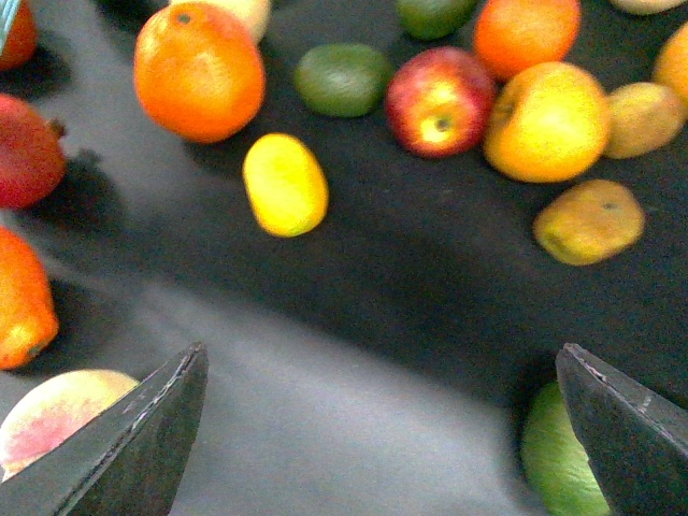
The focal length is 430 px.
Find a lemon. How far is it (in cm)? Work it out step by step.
Pixel: (286, 183)
Endpoints: (268, 133), (302, 233)
Apparent span = sqrt((302 - 268)**2 + (233 - 133)**2) = 106 px
True span ~ 7.9 cm
Depth = focal length * true span / apparent span = 430 * 7.9 / 106 = 32.0 cm
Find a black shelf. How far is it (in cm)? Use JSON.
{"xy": [430, 280], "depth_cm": 32.5}
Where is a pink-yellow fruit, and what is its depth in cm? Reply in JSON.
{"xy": [54, 413], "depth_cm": 22.1}
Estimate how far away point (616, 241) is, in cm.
30.7
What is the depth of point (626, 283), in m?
0.33
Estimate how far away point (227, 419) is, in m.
0.28
